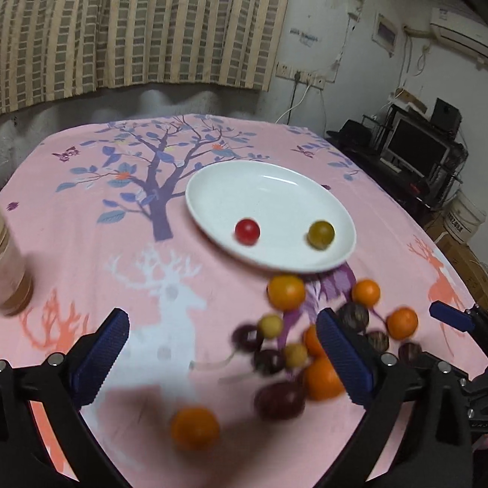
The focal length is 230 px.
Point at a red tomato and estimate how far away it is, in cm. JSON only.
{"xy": [247, 232], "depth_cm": 27.3}
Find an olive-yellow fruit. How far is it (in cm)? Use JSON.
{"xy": [321, 234], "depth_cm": 28.7}
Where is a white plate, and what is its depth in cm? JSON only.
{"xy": [263, 188], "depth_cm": 39.0}
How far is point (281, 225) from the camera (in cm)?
32.9
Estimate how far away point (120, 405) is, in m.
0.144
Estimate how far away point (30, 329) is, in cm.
16.8
